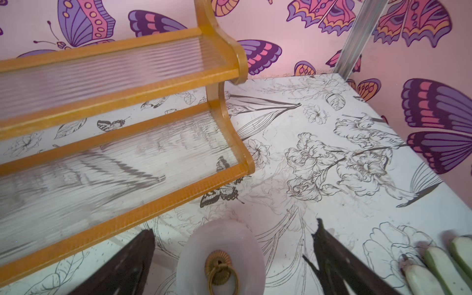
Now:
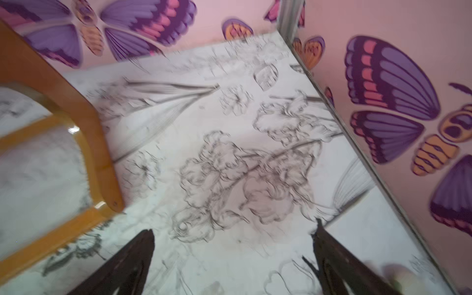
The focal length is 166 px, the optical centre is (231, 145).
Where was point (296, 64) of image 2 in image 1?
[358, 96]
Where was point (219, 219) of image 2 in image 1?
[323, 188]
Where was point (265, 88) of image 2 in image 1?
[337, 109]
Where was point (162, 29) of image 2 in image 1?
[254, 62]
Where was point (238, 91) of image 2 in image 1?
[316, 108]
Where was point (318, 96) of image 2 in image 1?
[380, 118]
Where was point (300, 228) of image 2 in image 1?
[388, 202]
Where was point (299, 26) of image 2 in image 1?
[354, 71]
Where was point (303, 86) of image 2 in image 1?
[366, 111]
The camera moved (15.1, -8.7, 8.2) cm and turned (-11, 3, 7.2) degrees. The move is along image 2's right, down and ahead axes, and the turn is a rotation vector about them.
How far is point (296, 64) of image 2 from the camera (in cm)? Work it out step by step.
In image 1: (358, 96)
Lens distortion: small, but non-square pixels can throw off triangulation
Depth by eye ≈ 31.8 cm
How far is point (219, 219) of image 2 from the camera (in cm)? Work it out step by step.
In image 1: (323, 188)
Lens distortion: small
Corrected for the turn = (323, 188) rotated by (11, -3, -7.2) degrees = (312, 144)
Parallax in x = 312 - 219 = 93 px
Pixels from centre = 312 - 231 = 81 px
Depth = (focal length * move right - pixels from centre * move ahead) / parallax = (166 * 15.1 - 81 * 8.2) / 93 = (2506.6 - 664.2) / 93 = 1842.4 / 93 = 19.8 cm
